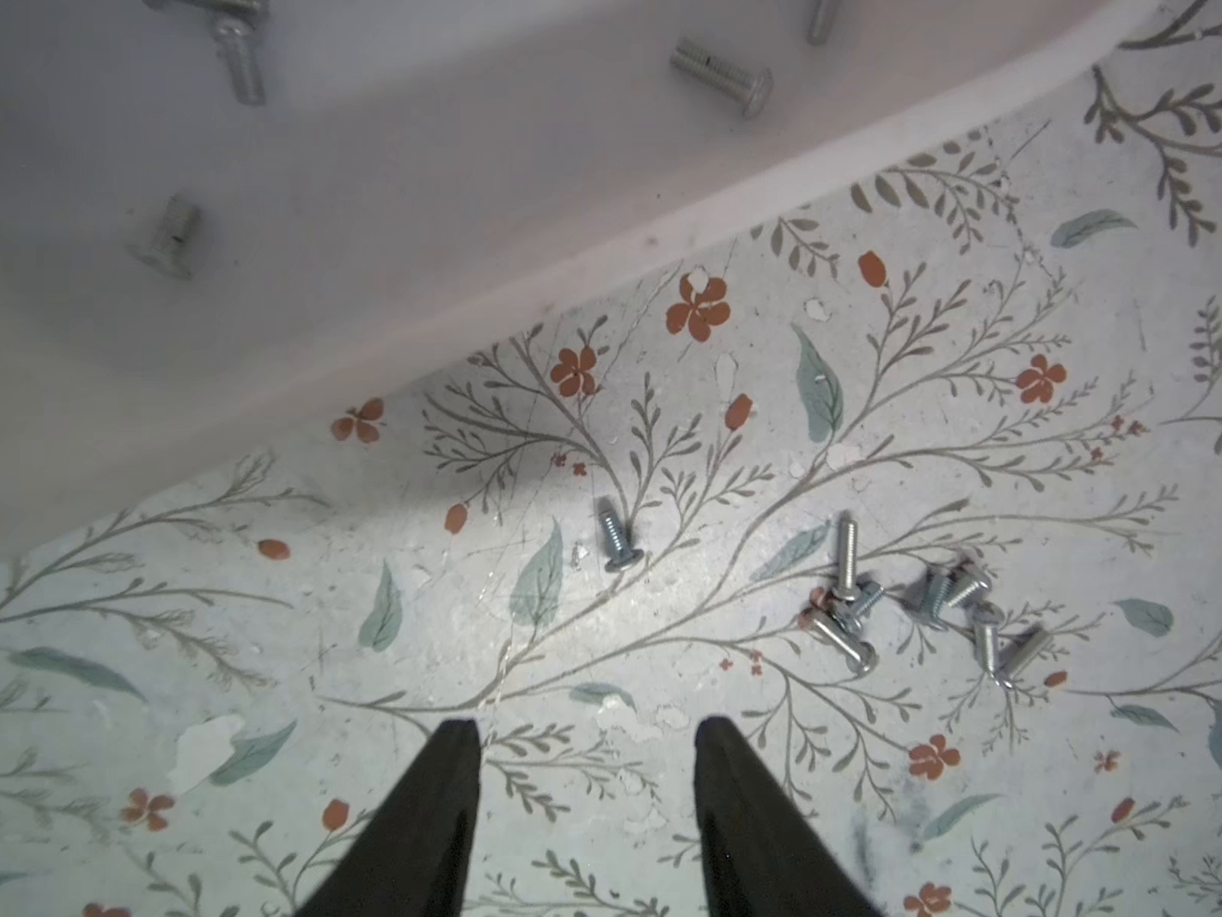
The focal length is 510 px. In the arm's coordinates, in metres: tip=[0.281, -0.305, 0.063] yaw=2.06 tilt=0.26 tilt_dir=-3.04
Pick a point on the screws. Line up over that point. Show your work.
Screws: at (618, 541)
Spot straight below the gripper: (580, 590)
Error right in the image: about 0.011 m
Error up in the image: about 0.014 m
Image right, in the arm's axes = (cos(yaw), sin(yaw)) = (cos(2.06), sin(2.06)) = (-0.470, 0.883)
Image up, in the arm's axes = (-sin(yaw), cos(yaw)) = (-0.883, -0.470)
Move = error right * image right + error up * image up = 0.011 * (-0.470, 0.883) + 0.014 * (-0.883, -0.470) = (-0.018, 0.003) m
New position = tip + move = (0.281, -0.305) + (-0.018, 0.003) = (0.263, -0.302) m
Distance to move = sqrt((-0.018)^2 + 0.003^2) = 0.018 m
Already lined up (within 0.02 m)? 0.018 < 0.02, so yes
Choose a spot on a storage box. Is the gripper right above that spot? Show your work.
Storage box: at (452, 197)
Spot straight below the gripper: (580, 590)
Error right in the image: about -0.030 m
Error up in the image: about 0.100 m
Image right, in the arm's axes = (cos(yaw), sin(yaw)) = (cos(2.06), sin(2.06)) = (-0.470, 0.883)
Image up, in the arm's axes = (-sin(yaw), cos(yaw)) = (-0.883, -0.470)
Move = error right * image right + error up * image up = -0.030 * (-0.470, 0.883) + 0.100 * (-0.883, -0.470) = (-0.074, -0.073) m
New position = tip + move = (0.281, -0.305) + (-0.074, -0.073) = (0.207, -0.378) m
Distance to move = sqrt((-0.074)^2 + (-0.073)^2) = 0.104 m
Lined up (within 0.02 m)? 0.104 >= 0.02, so no
